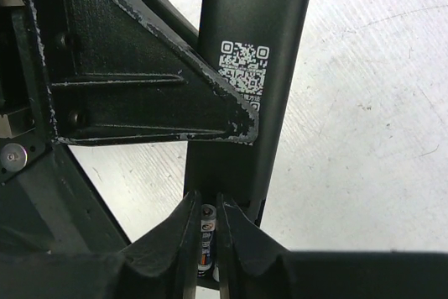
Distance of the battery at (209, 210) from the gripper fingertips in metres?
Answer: 0.011 m
